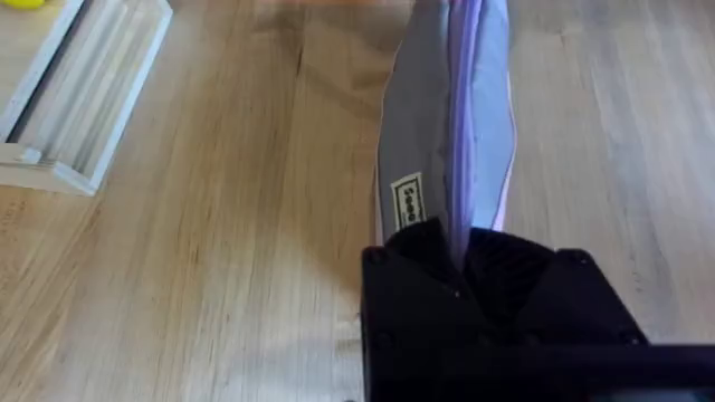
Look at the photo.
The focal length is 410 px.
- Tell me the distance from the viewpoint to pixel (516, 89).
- The depth is 310 millimetres.
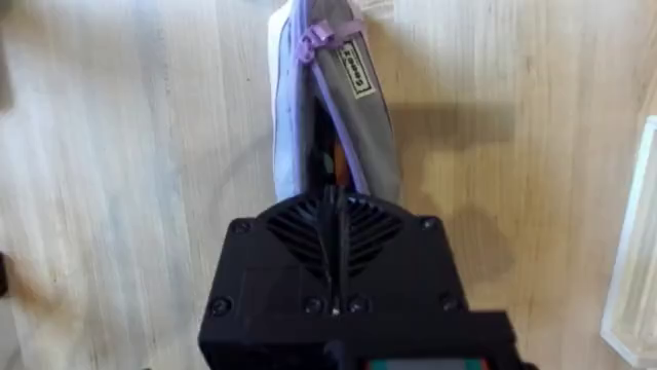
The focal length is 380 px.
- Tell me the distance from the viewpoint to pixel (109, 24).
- The depth is 305 millimetres.
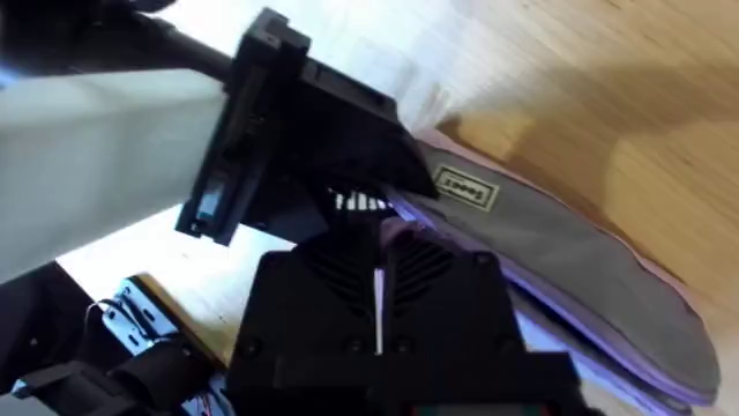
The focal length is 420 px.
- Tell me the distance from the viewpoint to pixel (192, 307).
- The depth is 419 millimetres.
